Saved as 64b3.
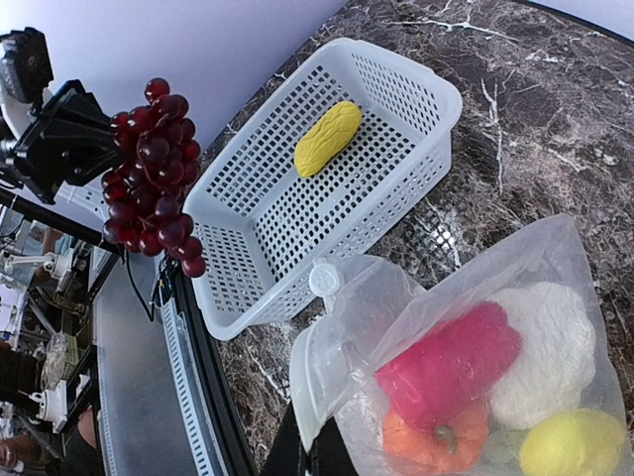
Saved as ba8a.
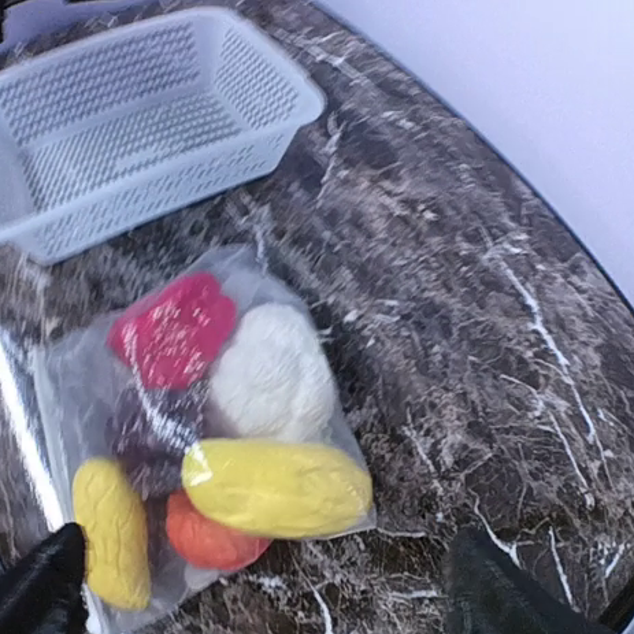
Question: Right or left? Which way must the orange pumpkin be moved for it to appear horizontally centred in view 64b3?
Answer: left

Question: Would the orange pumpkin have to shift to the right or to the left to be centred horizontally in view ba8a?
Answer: right

